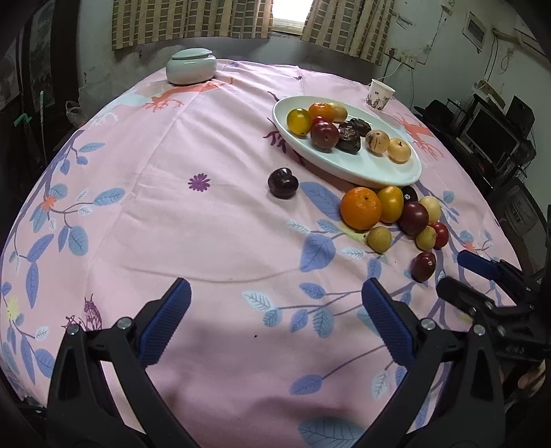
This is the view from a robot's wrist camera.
The surface at column 424, row 273 appears at a camera distance of 17.0 cm.
From the lens, the surface at column 351, row 225 is about 20.8 cm away.
Seen from the camera, of the surface at column 168, row 121 and the surface at column 392, row 371 the further one is the surface at column 168, row 121.
Relative to the camera, the surface at column 216, row 100 sits at a depth of 36.0 cm.
From the lens, the surface at column 346, row 245 is about 19.4 cm away.
